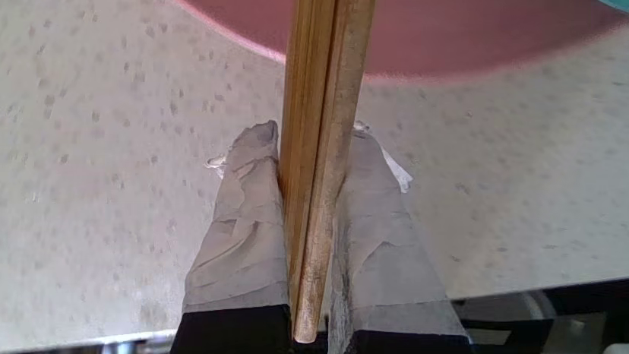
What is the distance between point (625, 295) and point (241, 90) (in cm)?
44.6

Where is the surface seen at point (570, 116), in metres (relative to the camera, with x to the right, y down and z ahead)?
(0.100, -0.024, 0.208)

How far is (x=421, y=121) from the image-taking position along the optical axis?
0.20m

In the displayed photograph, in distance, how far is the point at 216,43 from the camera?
0.16m

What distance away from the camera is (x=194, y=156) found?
187 millimetres

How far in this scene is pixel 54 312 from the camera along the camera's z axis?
23.8cm

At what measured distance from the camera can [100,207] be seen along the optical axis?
195 mm

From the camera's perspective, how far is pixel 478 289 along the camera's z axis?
282mm

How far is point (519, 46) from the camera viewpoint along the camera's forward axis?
14.6 cm

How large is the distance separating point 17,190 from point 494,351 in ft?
1.09

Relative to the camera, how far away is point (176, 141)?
0.594ft

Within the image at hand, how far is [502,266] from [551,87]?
109 mm

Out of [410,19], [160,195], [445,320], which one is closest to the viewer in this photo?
[445,320]

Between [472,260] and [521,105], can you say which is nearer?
[521,105]

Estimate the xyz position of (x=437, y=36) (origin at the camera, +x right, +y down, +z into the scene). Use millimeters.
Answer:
(35, -41, 147)

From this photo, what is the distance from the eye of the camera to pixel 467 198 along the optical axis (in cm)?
23.1

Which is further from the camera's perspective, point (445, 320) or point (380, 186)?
point (380, 186)

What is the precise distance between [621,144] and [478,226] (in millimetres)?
67

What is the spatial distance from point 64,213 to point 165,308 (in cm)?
8.1

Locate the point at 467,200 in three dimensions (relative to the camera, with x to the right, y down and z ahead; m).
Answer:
(0.067, 0.010, 0.232)

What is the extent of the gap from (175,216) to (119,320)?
0.09 metres

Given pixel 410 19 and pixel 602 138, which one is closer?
pixel 410 19

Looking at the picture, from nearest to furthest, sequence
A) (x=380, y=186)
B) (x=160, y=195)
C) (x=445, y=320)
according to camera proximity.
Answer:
(x=445, y=320) → (x=380, y=186) → (x=160, y=195)
